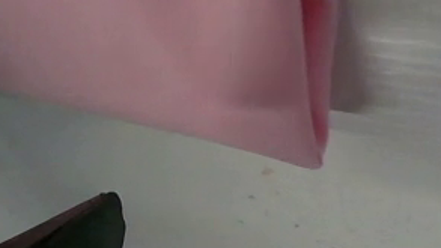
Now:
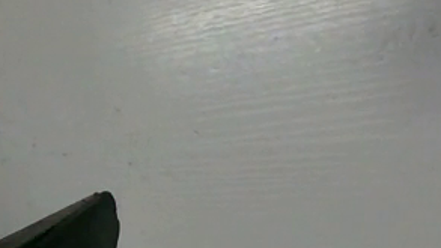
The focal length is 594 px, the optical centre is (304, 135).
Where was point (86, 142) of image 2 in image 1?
out of view
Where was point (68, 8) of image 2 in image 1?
out of view
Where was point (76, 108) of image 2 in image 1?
[392, 222]
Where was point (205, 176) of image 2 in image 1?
out of view
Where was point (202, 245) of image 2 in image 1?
out of view
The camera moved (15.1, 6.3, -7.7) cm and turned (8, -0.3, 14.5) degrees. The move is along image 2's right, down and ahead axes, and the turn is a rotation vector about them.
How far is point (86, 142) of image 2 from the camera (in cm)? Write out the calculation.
In image 1: out of view, so can't triangulate
Estimated depth ≈ 29.2 cm
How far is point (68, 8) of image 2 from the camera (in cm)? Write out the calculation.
In image 1: out of view, so can't triangulate
Estimated depth ≈ 24.8 cm
